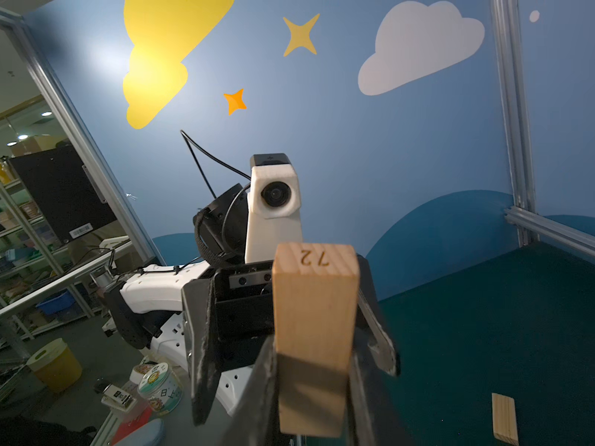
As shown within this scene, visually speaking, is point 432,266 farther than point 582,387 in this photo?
Yes

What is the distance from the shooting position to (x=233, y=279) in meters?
0.19

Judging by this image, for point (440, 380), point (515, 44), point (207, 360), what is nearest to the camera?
point (207, 360)

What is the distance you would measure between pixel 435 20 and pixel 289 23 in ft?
1.11

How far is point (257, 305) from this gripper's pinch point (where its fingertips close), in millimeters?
90

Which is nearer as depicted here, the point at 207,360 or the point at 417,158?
the point at 207,360

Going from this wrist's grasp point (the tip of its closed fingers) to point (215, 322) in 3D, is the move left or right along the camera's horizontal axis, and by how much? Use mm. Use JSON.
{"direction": "left", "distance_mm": 52}

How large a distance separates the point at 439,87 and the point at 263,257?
644mm

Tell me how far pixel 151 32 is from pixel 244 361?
0.68 meters

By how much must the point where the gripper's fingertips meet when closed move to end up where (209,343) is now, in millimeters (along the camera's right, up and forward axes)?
(-46, -16, 41)

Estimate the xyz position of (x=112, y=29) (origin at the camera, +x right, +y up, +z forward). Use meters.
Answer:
(-0.417, 0.407, 0.539)

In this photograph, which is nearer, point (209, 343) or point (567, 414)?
point (209, 343)

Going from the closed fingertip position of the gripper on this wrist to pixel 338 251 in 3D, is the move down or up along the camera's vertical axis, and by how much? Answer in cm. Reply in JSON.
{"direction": "up", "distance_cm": 3.6}

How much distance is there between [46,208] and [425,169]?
1.02m

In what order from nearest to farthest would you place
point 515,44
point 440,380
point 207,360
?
point 207,360 < point 440,380 < point 515,44

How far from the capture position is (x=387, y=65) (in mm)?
576

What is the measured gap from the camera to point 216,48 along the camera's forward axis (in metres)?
0.56

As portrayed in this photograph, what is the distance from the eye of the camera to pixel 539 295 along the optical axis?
1.848 feet

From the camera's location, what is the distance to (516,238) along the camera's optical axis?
2.322ft

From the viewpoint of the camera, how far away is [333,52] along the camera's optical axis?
0.56 meters

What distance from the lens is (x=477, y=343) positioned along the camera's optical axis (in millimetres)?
532

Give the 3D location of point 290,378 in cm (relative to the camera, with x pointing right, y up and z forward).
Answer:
(-0.2, -4.3, 7.8)

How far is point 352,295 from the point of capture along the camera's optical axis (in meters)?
0.07

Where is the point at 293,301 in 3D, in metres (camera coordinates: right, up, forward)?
(-0.001, -0.020, 0.071)

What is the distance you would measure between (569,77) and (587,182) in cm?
21.7

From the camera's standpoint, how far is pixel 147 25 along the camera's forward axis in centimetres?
53.7

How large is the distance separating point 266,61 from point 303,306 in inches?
24.73
